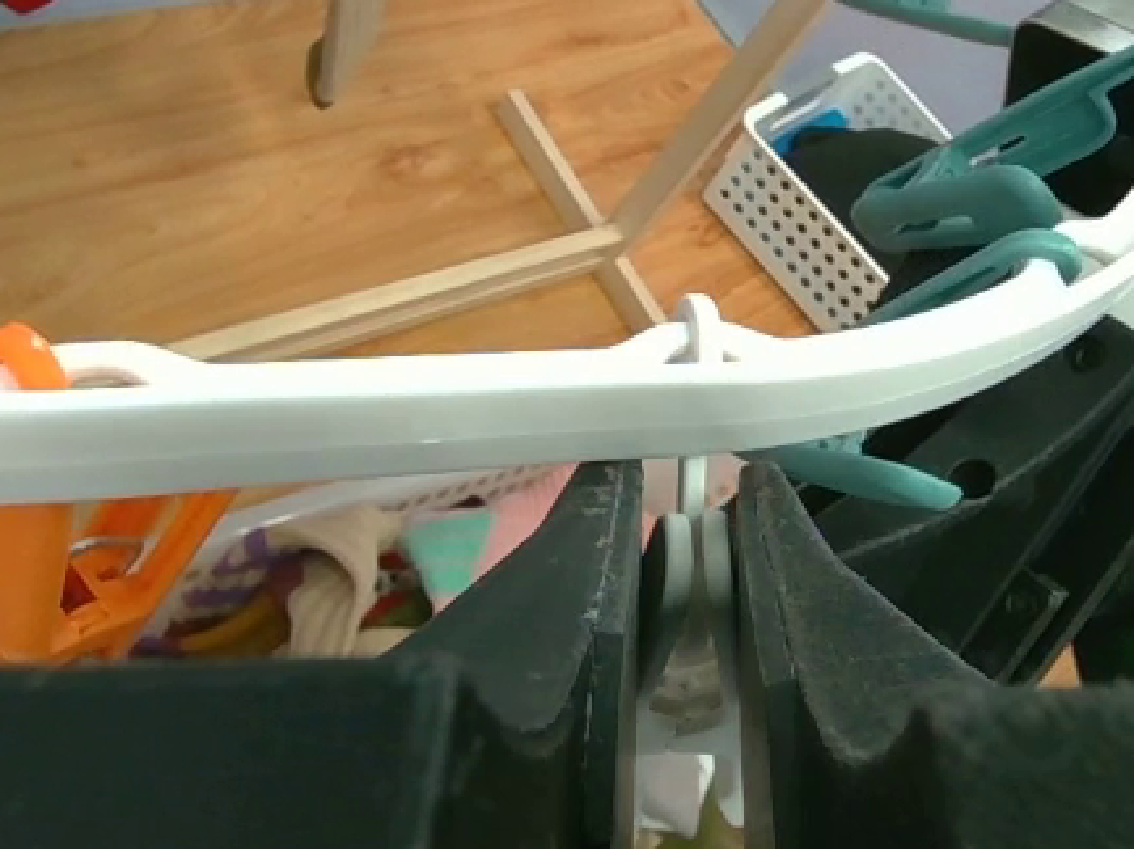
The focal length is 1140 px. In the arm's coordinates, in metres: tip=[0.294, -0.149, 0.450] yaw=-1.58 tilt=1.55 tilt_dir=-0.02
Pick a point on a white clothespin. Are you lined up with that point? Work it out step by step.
White clothespin: pixel (695, 590)
Spot straight below the gripper: (693, 466)
Gap right in the picture ≈ -0.005 m
Gap up in the picture ≈ -0.023 m
Picture right, in the arm's axes = (cos(yaw), sin(yaw)) = (cos(-1.58), sin(-1.58)) = (-0.009, -1.000)
Picture up, in the arm's axes = (-sin(yaw), cos(yaw)) = (1.000, -0.009)
Move = gap right · picture right + gap up · picture up = -0.005 · (-0.009, -1.000) + (-0.023) · (1.000, -0.009) = (-0.023, 0.005) m
Goal = tip + move = (0.294, -0.149) + (-0.023, 0.005) = (0.271, -0.144) m
Distance to move = √((-0.023)² + 0.005²) = 0.024 m
Lined up (within 0.02 m)? 0.024 ≥ 0.02, so no
